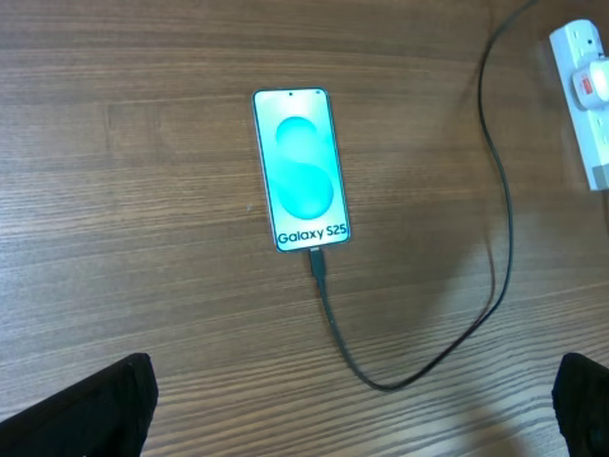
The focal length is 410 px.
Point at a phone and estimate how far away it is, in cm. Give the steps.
Location: (308, 215)
Opposite edges: (289, 90), (313, 246)
Span in pixels = sqrt((313 - 289)^2 + (246 - 90)^2) = 158 px
True span ≈ 14.4 cm
Depth = focal length * true span / span in pixels = 410 * 14.4 / 158 = 37.4 cm
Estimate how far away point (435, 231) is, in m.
0.43
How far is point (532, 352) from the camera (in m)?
0.47
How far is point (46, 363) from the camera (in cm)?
30.3
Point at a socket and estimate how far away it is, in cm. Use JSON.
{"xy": [576, 38], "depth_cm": 48.7}
